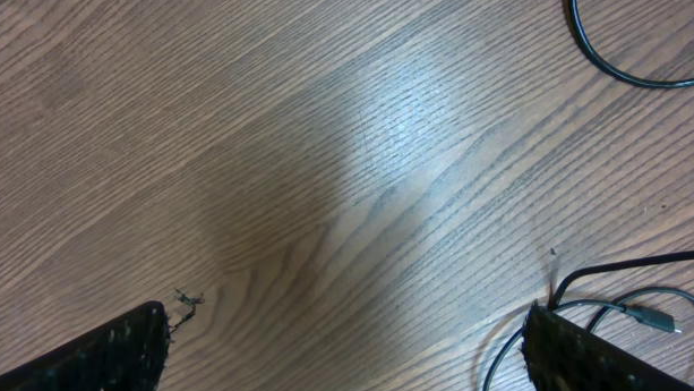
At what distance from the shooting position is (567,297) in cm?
26.5

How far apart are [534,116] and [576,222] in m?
0.08

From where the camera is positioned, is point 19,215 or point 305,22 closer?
point 305,22

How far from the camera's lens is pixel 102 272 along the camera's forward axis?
27.8 cm

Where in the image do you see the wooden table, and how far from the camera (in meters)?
(327, 160), 0.264 meters

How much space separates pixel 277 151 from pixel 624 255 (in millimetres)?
261

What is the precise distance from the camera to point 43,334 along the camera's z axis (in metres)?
0.28

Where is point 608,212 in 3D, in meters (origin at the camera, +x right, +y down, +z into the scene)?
(0.187, 0.012, 0.259)

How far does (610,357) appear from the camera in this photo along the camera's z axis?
0.217 ft

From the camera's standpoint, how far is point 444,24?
0.25 meters

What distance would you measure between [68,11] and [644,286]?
46.0 centimetres

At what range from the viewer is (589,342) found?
72 mm

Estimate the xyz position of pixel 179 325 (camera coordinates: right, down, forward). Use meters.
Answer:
(-0.127, 0.099, 0.279)

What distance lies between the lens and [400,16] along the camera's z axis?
25.3 centimetres

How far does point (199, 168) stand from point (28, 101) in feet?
0.44

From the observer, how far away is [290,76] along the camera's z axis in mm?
260
